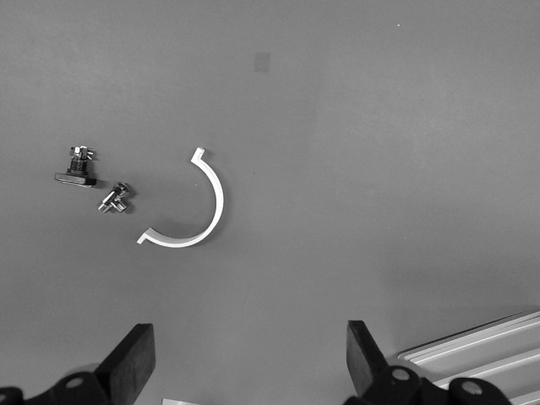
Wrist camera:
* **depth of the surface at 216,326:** 0.598m
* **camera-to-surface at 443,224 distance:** 0.548m
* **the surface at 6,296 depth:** 0.600m
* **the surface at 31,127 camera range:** 0.541m
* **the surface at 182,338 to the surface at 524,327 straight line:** 0.605m
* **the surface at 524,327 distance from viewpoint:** 0.555m
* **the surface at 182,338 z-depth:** 0.605m
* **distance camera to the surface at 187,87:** 0.521m
